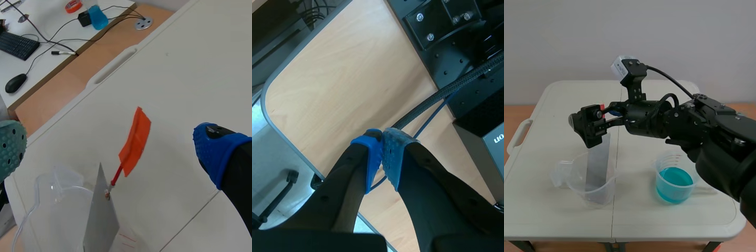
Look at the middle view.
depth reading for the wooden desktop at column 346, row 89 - 0.31 metres
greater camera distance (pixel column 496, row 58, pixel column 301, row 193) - pixel column 301, row 193
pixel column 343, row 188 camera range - 0.07 metres
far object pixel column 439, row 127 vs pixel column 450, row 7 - pixel column 439, row 127
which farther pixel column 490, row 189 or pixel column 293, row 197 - pixel column 293, row 197
